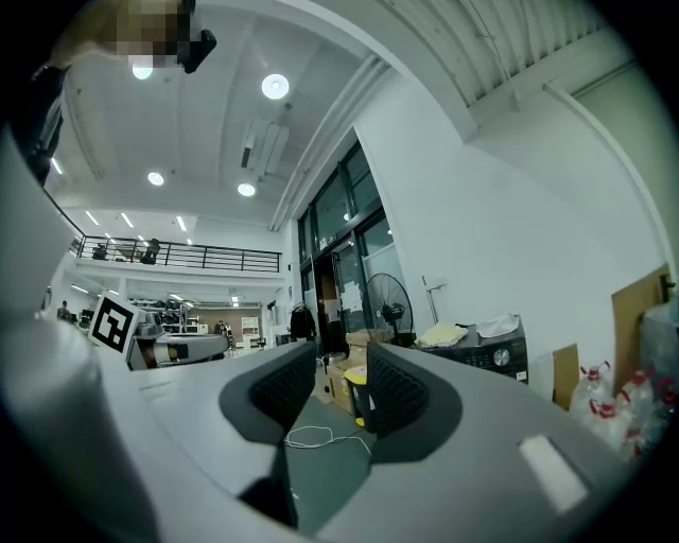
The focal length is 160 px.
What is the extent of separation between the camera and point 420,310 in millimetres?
1478

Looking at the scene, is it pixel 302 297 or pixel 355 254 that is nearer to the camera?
pixel 355 254

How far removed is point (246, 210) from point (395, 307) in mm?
6050

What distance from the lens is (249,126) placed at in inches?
106.56

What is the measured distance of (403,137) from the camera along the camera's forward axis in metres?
1.675

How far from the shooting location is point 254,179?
4504mm

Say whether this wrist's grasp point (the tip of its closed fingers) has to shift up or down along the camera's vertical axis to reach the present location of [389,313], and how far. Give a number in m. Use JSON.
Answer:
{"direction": "down", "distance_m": 0.390}

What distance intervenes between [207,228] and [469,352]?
685.8 cm

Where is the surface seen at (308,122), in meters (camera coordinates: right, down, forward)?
(-0.759, -3.500, 3.087)

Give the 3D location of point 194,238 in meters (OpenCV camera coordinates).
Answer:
(-4.930, -0.976, 4.342)

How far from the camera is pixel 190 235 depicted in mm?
4273

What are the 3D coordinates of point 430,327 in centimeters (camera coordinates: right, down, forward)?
(86.8, 58.0, 137.0)

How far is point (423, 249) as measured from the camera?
1.500 meters

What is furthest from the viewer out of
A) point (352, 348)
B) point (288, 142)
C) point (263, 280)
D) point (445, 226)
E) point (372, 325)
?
point (263, 280)

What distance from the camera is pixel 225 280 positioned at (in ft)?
14.696

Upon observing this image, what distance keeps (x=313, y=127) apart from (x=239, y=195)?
3734 millimetres

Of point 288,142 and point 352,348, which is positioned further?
point 288,142

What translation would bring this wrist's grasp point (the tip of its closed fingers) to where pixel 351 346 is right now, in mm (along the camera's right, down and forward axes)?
(172, 1029, 1942)

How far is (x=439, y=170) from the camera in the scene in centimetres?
133.2

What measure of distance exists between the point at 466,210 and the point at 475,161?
48.3 centimetres

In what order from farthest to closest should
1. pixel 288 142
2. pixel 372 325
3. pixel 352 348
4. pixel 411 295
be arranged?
pixel 288 142 → pixel 372 325 → pixel 352 348 → pixel 411 295

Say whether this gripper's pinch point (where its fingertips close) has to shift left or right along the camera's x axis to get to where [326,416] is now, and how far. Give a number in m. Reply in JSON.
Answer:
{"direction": "left", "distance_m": 0.136}

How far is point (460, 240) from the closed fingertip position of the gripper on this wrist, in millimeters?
1554

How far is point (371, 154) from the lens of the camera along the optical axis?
7.080ft

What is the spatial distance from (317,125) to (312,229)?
107.37 inches

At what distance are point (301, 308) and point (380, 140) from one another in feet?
12.124
